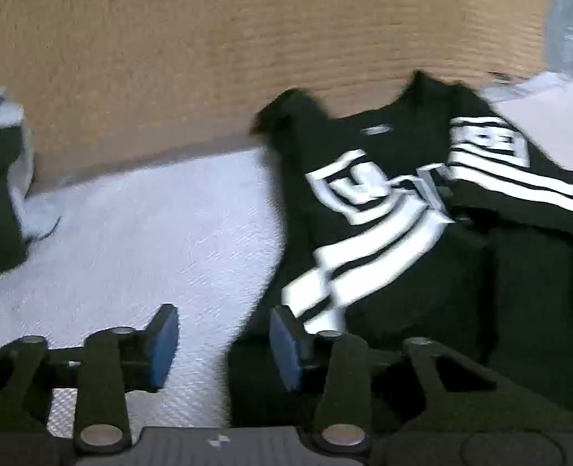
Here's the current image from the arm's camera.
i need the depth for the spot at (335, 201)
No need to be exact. 32 cm or so.
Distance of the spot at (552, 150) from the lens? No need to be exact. Maybe 39 cm.
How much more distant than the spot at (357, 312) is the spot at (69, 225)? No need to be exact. My estimate is 8 cm.
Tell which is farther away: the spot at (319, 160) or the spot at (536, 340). It's the spot at (319, 160).
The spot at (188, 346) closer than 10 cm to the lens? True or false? False
